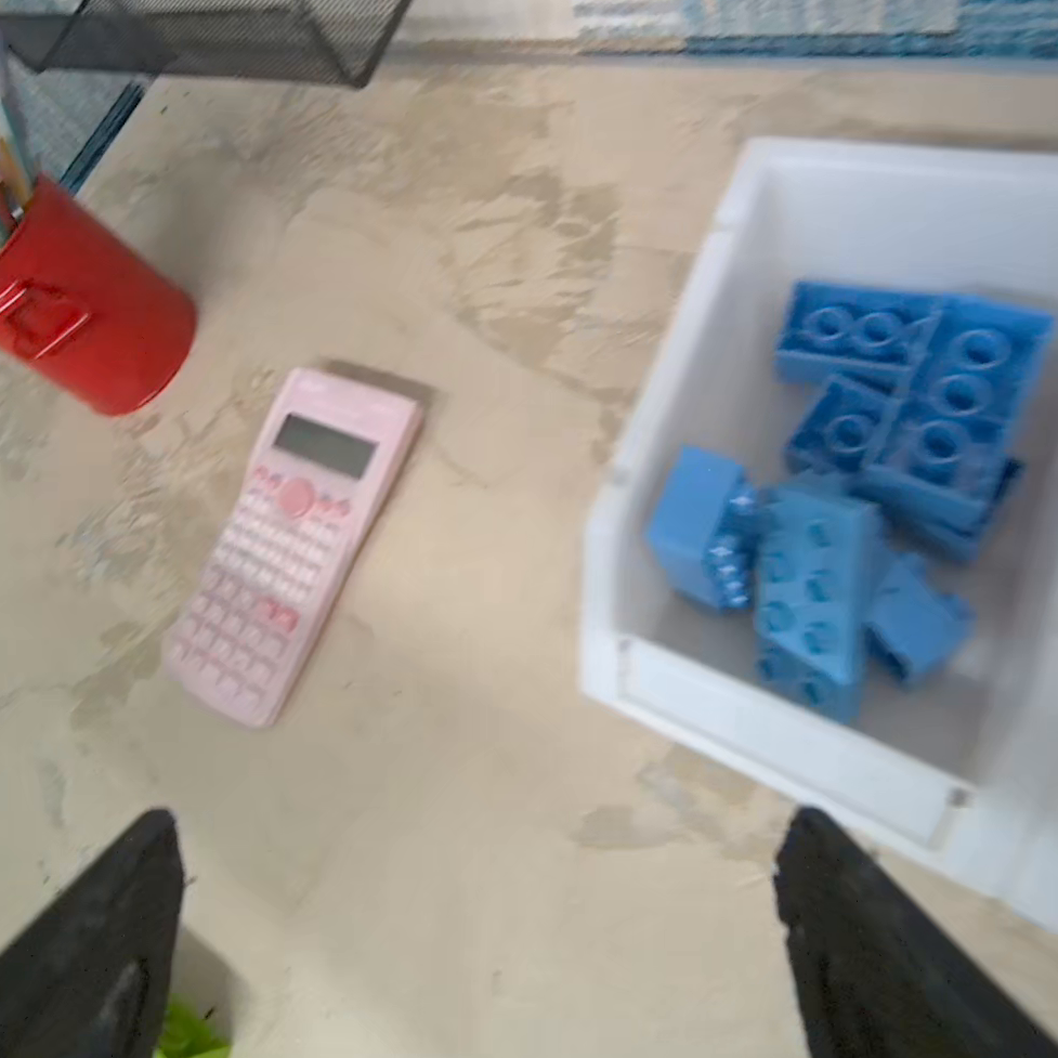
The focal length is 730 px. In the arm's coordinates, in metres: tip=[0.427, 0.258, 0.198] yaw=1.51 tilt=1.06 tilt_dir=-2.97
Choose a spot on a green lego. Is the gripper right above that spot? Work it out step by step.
Green lego: at (185, 1055)
Going straight down, the gripper lands at: (685, 894)
Gap right in the picture ≈ -0.176 m
Gap up in the picture ≈ -0.043 m
Picture right, in the arm's axes = (cos(yaw), sin(yaw)) = (cos(1.51), sin(1.51)) = (0.061, 0.998)
Picture up, in the arm's axes = (-sin(yaw), cos(yaw)) = (-0.998, 0.061)
Move = gap right × picture right + gap up × picture up = -0.176 × (0.061, 0.998) + (-0.043) × (-0.998, 0.061) = (0.032, -0.178) m
Target = tip + move = (0.427, 0.258) + (0.032, -0.178) = (0.459, 0.080) m
Distance to move = √(0.032² + (-0.178)²) = 0.181 m
Lined up (within 0.02 m)? 0.181 ≥ 0.02, so no
